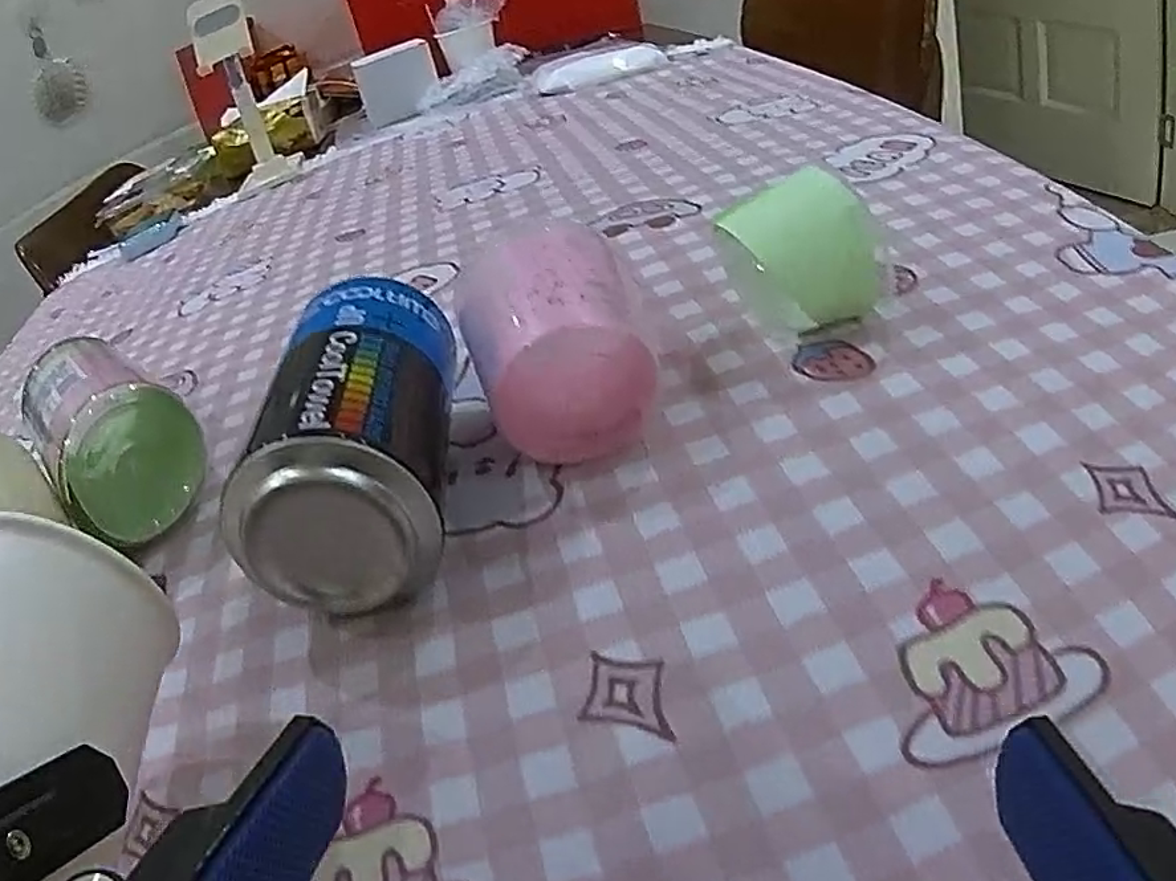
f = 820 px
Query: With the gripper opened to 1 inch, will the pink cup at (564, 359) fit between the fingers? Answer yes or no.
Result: No
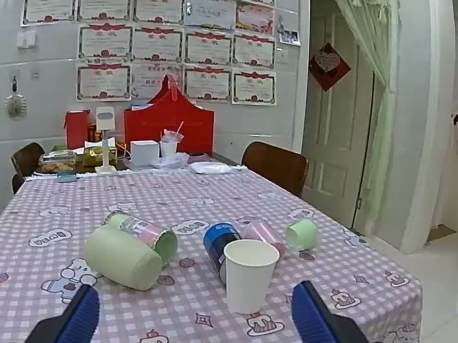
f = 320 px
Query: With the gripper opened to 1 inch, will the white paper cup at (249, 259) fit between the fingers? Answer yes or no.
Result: No
